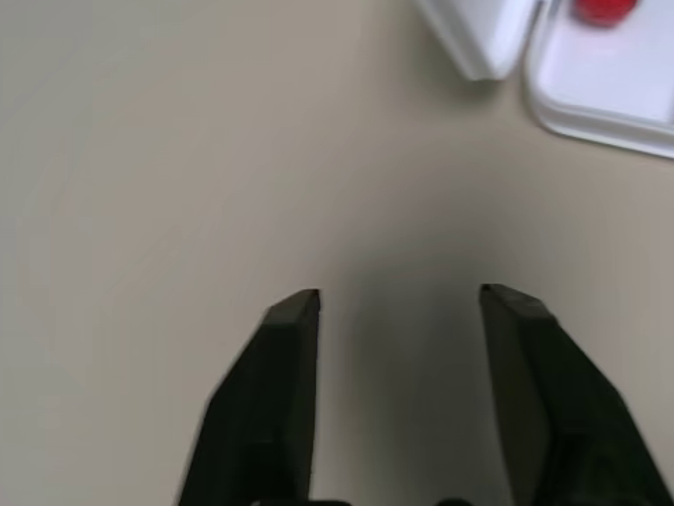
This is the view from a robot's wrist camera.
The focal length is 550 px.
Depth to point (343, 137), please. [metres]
0.191 metres.

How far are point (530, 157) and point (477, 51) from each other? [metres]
0.044 metres.

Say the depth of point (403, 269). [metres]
0.177 metres.

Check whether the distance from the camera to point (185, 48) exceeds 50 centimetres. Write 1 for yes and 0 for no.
0

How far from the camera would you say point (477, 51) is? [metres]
0.137 metres.

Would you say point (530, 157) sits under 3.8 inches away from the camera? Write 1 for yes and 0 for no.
0

